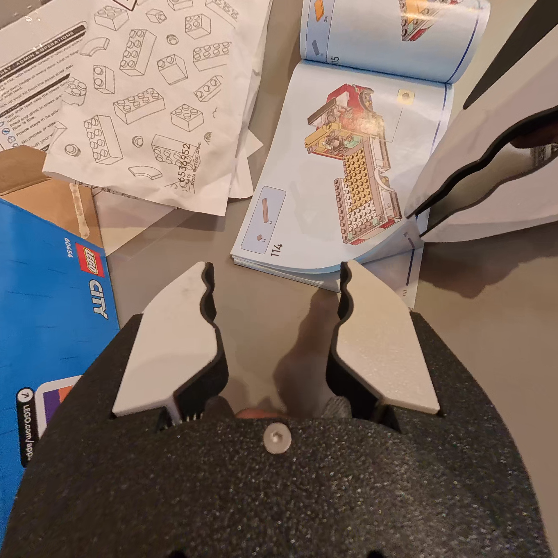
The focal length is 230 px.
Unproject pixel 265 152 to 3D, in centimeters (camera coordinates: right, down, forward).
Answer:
(-1.1, -10.4, 19.2)

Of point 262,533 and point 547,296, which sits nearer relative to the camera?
point 262,533

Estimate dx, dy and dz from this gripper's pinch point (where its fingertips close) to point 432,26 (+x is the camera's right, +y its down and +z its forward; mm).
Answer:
(108, -167, 20)

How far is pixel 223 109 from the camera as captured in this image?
0.16 meters

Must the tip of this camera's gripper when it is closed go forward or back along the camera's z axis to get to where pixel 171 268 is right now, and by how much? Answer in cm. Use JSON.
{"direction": "forward", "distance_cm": 2.9}

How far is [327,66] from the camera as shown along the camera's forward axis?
0.20 metres

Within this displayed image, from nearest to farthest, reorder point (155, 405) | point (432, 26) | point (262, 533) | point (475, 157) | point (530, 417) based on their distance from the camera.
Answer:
1. point (262, 533)
2. point (155, 405)
3. point (475, 157)
4. point (530, 417)
5. point (432, 26)

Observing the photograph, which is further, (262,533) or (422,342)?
(422,342)

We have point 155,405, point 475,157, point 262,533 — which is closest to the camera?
point 262,533

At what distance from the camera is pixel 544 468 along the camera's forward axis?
135mm

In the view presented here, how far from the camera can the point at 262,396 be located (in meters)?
0.15

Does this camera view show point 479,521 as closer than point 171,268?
Yes

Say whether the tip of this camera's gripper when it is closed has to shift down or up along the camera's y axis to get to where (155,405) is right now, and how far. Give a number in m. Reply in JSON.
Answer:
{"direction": "down", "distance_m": 0.042}

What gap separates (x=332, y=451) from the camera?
4.7 cm

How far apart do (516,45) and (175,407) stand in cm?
18.7

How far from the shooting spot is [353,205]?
0.17 meters

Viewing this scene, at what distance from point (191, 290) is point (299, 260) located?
88mm

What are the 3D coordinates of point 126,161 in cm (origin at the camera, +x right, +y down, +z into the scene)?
(-9.7, -7.5, 15.0)

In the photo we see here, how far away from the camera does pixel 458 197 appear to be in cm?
17.5

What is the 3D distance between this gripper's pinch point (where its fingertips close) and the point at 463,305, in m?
0.13

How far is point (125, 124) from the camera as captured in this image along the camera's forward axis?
5.89 inches

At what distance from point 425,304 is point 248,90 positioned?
7.71 inches

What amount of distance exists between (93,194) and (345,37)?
0.751 feet

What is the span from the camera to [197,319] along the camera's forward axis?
8.5 centimetres

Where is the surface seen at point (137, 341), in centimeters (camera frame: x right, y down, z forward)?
(-4.6, 2.1, 7.6)

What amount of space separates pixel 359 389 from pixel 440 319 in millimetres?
124

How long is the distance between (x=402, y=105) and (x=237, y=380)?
0.793ft
